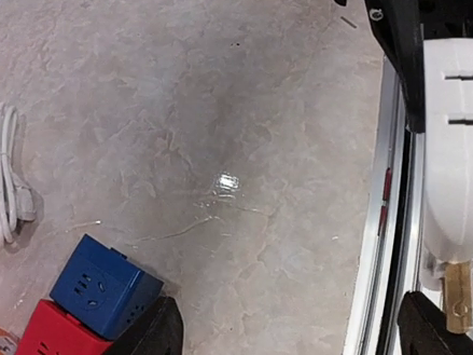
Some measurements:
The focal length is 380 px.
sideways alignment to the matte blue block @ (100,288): 13.0 cm to the left
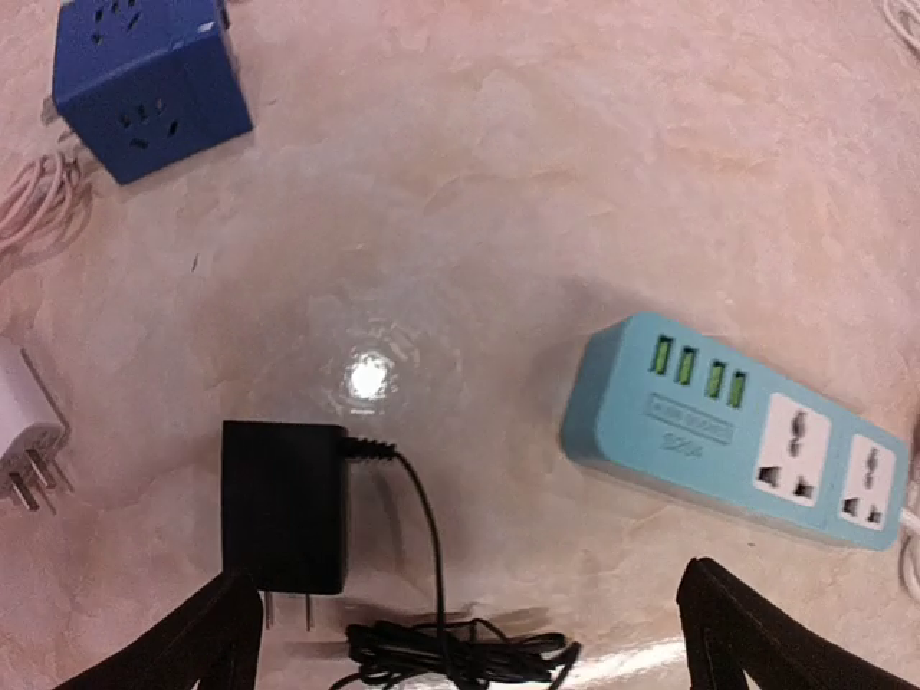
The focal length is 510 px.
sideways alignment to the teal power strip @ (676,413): 6.4 cm to the right
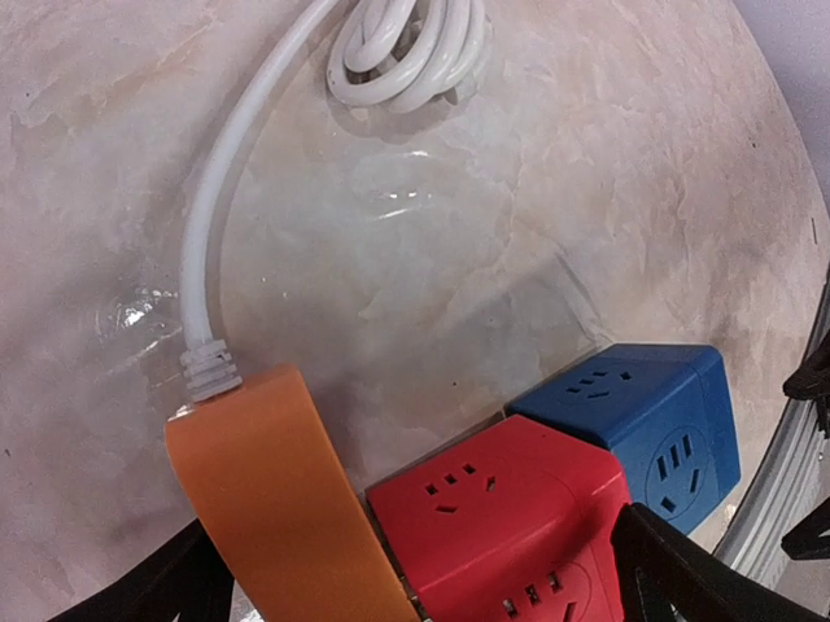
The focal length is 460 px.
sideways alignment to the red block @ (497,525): 1.8 cm to the right
